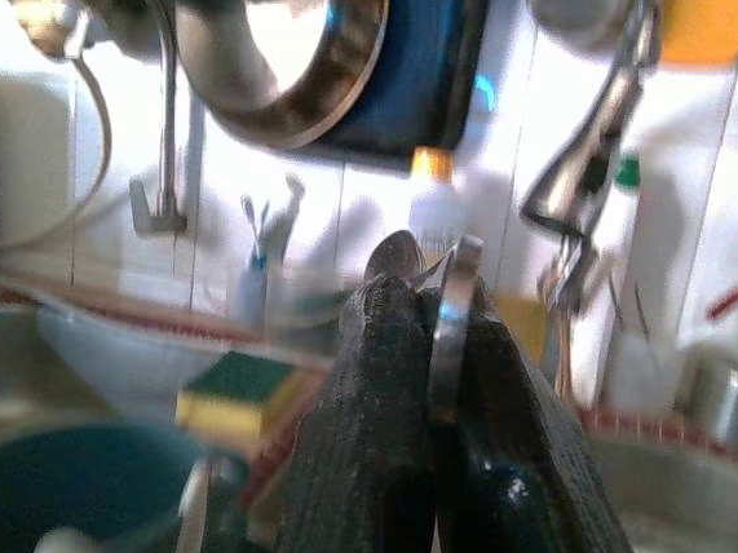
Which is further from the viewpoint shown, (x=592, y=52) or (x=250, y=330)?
(x=250, y=330)

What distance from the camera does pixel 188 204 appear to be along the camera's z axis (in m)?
0.663

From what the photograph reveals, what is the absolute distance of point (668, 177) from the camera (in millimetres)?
513

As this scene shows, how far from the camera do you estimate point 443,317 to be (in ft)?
0.224

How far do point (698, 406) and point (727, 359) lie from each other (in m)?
0.052

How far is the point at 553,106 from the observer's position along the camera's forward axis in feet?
1.754

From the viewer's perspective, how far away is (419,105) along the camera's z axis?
52.0 cm

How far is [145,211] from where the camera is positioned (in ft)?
1.977

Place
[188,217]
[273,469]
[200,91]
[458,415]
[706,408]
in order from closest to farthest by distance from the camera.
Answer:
[458,415] < [273,469] < [706,408] < [200,91] < [188,217]

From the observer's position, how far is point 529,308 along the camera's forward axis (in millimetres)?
540

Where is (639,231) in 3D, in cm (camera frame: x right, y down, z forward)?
(27.6, -4.6, 52.8)

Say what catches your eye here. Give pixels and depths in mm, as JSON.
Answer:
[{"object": "metal spoon", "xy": [447, 306], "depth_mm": 69}]

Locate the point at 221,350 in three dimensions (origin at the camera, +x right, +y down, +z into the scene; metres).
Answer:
(-0.159, 0.080, 0.564)

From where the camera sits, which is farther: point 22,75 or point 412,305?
point 22,75

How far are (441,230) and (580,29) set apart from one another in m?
0.232

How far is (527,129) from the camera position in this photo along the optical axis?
1.786 ft

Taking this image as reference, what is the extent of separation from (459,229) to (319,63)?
207 mm

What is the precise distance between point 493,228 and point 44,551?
50.4 centimetres
